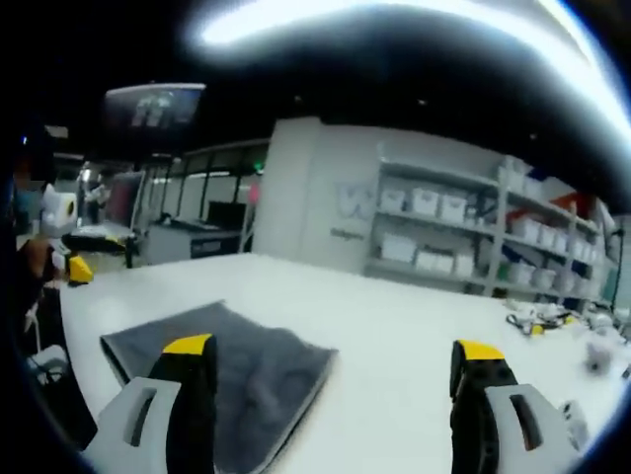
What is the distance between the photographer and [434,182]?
2323mm

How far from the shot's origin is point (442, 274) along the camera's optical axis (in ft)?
6.637

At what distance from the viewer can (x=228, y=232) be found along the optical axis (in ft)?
8.995

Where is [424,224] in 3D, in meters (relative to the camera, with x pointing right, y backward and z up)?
(1.420, -2.487, 0.175)

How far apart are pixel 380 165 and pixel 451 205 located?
88.9 centimetres

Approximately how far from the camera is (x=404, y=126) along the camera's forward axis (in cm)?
255.3

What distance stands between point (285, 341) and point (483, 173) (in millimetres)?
3306

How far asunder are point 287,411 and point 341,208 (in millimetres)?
2768

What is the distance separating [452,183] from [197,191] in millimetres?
4848

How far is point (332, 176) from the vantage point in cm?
290.4

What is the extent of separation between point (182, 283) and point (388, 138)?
302.4 cm

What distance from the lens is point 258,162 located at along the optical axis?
372.2 centimetres

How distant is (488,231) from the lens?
5.601 ft

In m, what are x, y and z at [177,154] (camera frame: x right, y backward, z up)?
(-0.542, -0.641, 0.326)

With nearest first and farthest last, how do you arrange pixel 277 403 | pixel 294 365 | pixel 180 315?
pixel 277 403
pixel 294 365
pixel 180 315

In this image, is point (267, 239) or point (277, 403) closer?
point (277, 403)

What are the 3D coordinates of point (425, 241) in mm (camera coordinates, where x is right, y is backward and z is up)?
(1434, -2485, -47)

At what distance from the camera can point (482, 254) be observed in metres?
2.192

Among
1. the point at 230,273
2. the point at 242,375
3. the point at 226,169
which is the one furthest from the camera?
the point at 226,169

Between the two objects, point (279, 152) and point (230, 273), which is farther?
point (279, 152)

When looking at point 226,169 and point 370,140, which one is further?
point 226,169

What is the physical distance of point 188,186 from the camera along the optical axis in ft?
13.874

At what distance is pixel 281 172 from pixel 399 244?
1.933 metres
